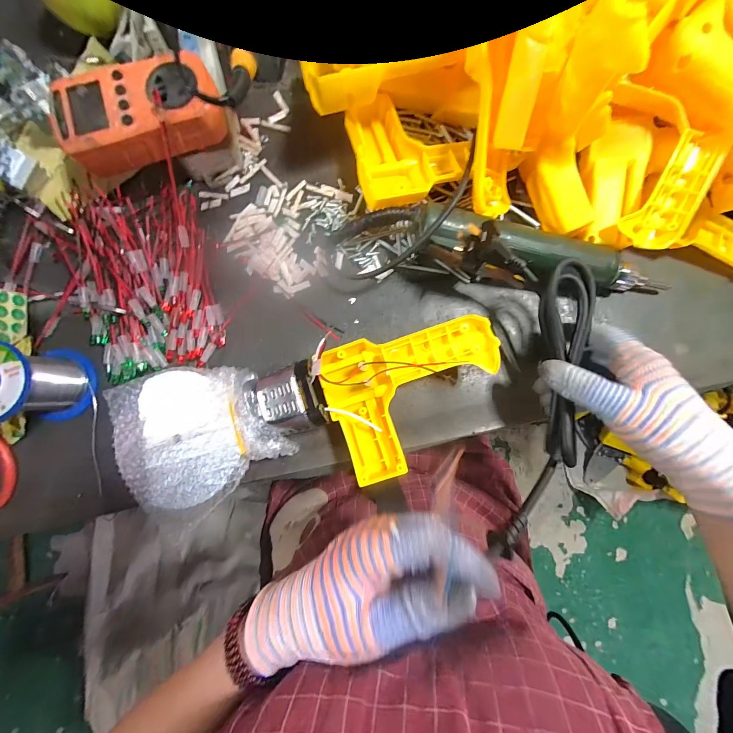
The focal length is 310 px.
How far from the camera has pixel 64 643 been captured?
1.071 metres

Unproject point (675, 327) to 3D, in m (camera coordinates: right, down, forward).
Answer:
(0.307, -0.038, 0.308)

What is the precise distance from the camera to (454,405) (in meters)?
0.295

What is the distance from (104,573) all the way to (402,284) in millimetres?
1335

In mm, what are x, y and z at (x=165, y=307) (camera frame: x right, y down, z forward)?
(-191, -56, 294)

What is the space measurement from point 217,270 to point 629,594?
1.451 metres

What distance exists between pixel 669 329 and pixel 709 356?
1.78 inches

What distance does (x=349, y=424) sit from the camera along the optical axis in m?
0.280

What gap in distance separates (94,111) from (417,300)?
31.4 centimetres

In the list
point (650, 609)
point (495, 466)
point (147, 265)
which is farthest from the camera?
point (650, 609)

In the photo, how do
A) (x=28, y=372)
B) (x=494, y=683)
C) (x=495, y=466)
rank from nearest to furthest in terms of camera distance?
(x=494, y=683), (x=28, y=372), (x=495, y=466)

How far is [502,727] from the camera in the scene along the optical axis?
0.477ft

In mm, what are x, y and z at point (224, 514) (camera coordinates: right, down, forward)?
(-455, 476, 995)

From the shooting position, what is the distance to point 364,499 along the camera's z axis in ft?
1.140

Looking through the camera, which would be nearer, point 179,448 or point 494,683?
point 494,683

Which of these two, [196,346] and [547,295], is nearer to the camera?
[547,295]

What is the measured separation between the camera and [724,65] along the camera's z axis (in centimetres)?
22.9

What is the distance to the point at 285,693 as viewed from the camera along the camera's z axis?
0.562 feet

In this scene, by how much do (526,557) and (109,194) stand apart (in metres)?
0.589

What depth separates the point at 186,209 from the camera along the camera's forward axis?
306 mm

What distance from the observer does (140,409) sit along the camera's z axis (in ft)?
0.903

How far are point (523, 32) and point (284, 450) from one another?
1.142 feet

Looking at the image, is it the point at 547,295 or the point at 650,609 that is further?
the point at 650,609
